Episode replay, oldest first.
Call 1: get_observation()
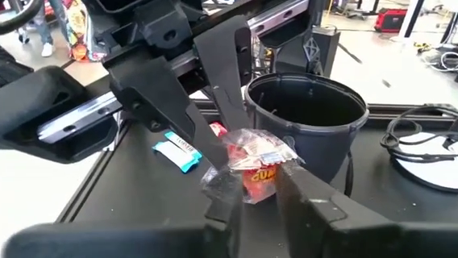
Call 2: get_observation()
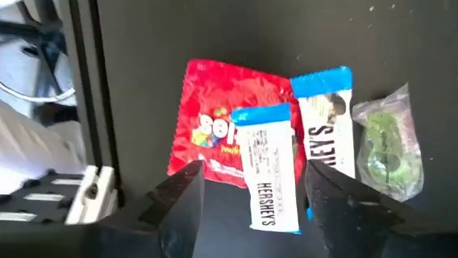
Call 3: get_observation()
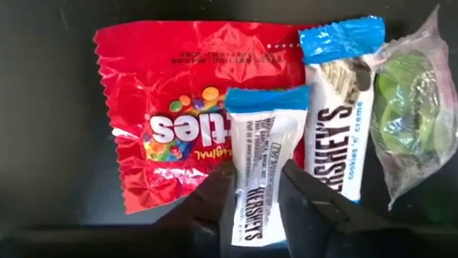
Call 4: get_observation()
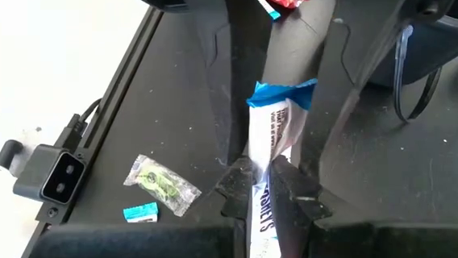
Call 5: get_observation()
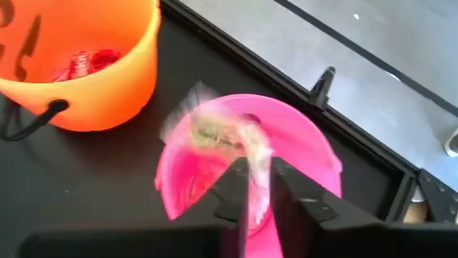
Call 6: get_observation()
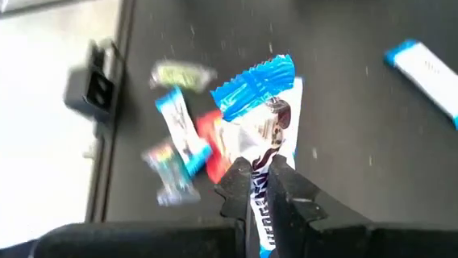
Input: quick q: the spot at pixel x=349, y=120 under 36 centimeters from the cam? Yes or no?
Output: yes
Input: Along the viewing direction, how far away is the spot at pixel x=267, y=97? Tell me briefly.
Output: Close to 11 centimeters.
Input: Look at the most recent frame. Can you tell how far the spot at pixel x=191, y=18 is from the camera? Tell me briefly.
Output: 34 centimeters from the camera.
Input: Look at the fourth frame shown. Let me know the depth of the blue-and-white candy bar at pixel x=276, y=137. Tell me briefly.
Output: Roughly 10 centimeters.
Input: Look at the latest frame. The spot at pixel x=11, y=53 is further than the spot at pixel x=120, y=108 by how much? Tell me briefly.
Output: Roughly 118 centimeters.
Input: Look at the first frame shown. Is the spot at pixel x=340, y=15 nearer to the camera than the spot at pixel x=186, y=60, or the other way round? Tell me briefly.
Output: Closer: the spot at pixel x=186, y=60
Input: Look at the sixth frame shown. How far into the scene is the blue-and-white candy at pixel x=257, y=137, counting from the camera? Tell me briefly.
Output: 11 centimeters, roughly.
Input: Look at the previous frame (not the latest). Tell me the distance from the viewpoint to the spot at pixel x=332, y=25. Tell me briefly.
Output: That's 162 centimeters.
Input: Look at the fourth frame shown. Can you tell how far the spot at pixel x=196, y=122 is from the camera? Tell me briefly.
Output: Looks like 31 centimeters.
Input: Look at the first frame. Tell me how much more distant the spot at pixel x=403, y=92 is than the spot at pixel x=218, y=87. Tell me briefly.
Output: The spot at pixel x=403, y=92 sits 247 centimeters further back.
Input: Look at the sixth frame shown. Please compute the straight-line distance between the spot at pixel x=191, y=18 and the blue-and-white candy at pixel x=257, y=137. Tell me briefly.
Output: It comes to 28 centimeters.
